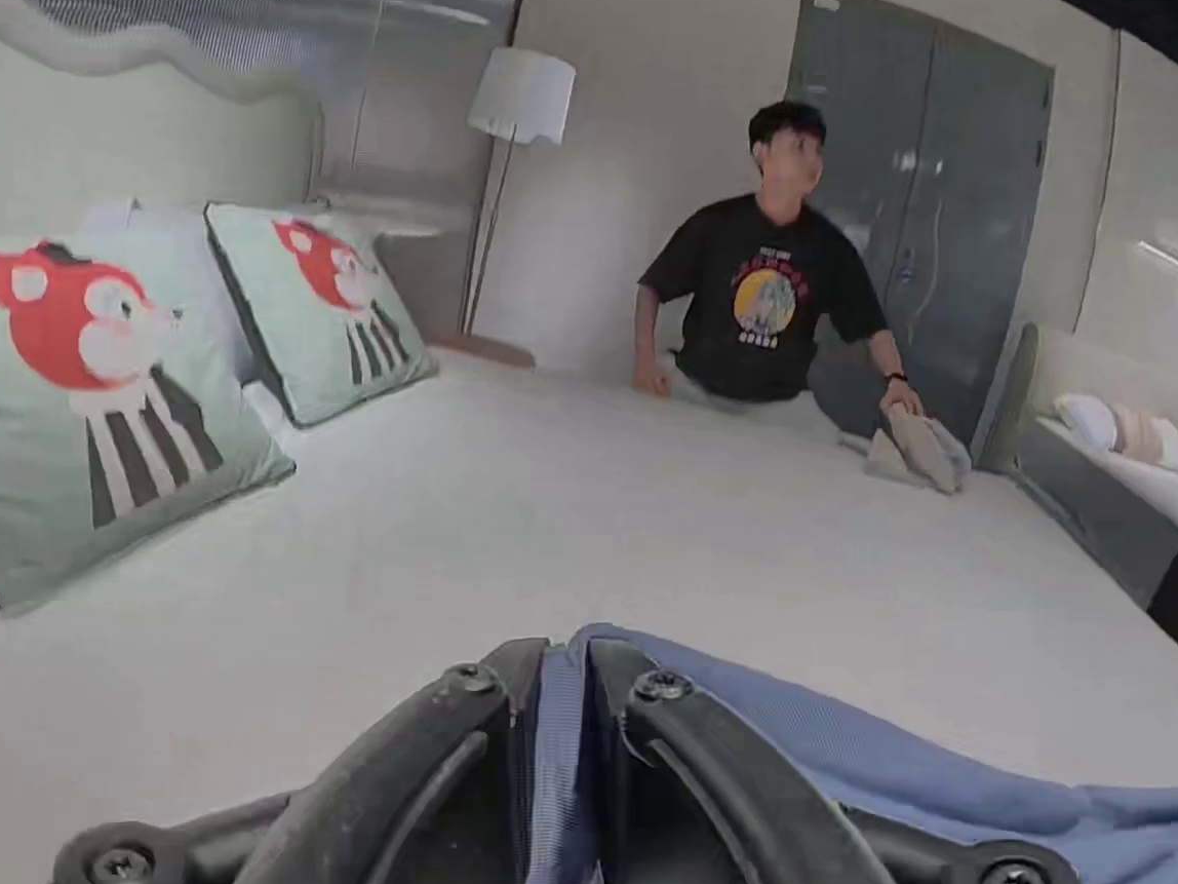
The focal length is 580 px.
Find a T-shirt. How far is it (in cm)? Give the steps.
Pixel: (760, 280)
Opposite edges: (693, 214), (810, 363)
Size in pixels = √((810 − 693)² + (363 − 214)²) = 189 px
Physical size ≈ 51.2 cm
Depth = focal length × physical size / size in pixels = 580 × 51.2 / 189 = 157.1 cm
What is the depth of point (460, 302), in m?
2.736
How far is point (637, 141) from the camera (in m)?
2.629
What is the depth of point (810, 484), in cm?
99.7
